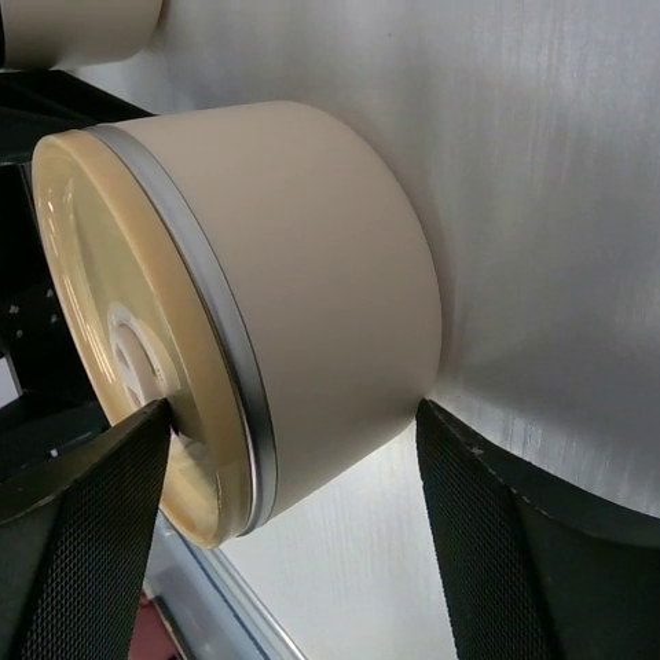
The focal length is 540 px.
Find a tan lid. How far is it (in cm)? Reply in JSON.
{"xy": [139, 323], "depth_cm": 12.8}
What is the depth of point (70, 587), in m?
0.080
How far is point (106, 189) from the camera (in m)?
0.106
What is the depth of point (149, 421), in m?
0.123
